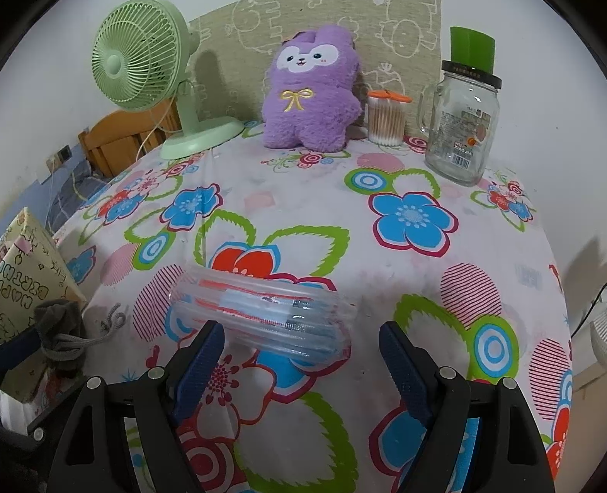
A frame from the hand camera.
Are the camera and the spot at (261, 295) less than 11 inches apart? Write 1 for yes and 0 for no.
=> 1
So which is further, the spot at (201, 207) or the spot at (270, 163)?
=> spot at (270, 163)
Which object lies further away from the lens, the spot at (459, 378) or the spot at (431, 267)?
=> spot at (431, 267)
